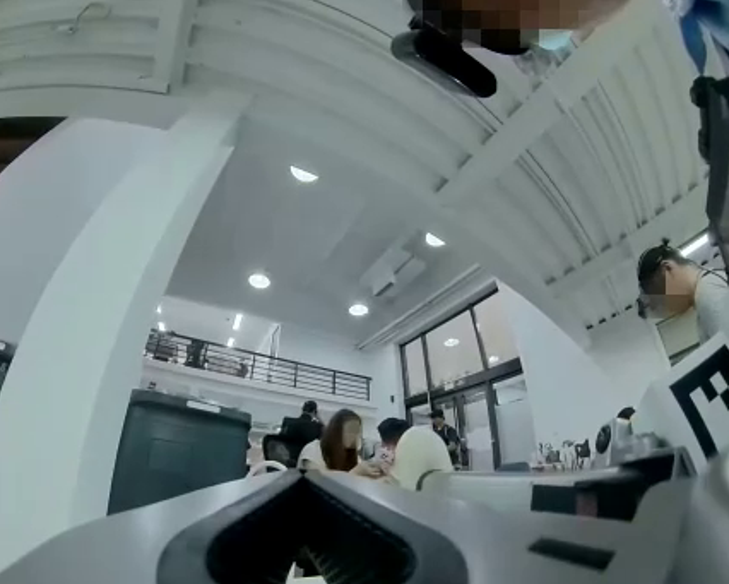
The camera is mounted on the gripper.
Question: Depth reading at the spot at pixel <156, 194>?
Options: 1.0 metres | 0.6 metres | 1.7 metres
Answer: 0.6 metres

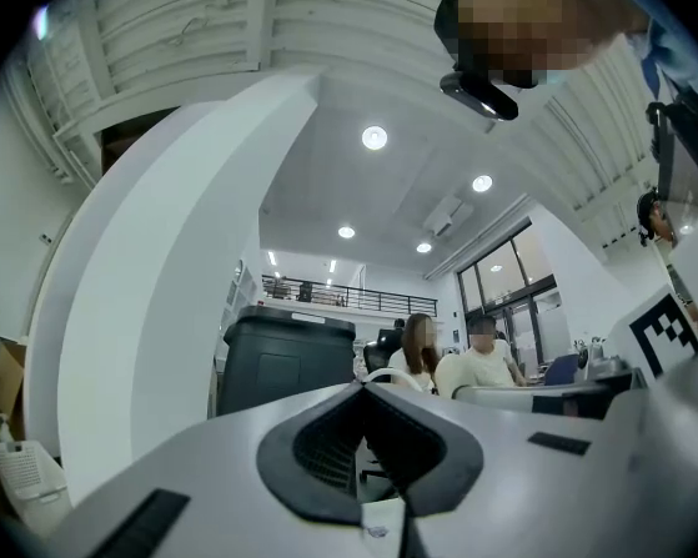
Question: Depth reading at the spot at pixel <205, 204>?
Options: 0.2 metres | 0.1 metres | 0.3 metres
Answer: 0.3 metres

